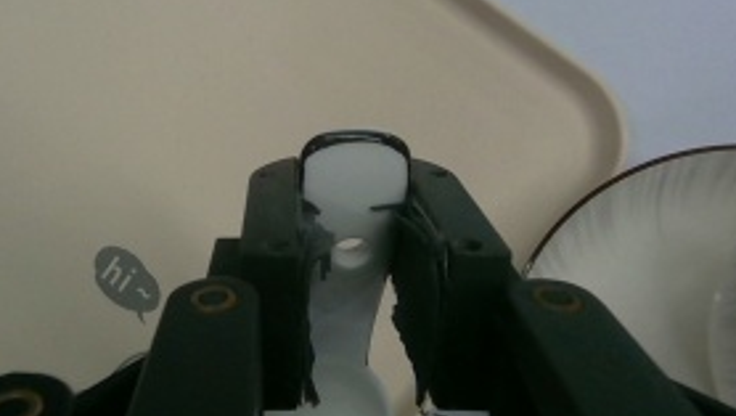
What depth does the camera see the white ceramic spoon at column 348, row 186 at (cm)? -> Somewhere near 9.8 cm.
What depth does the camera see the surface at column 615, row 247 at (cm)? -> Somewhere near 21.9 cm.
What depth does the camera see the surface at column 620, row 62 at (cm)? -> Somewhere near 24.9 cm.
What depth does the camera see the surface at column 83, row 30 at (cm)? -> Somewhere near 23.9 cm.
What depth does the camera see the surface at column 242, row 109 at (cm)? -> Somewhere near 23.5 cm.
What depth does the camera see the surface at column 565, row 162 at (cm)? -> Somewhere near 23.6 cm.
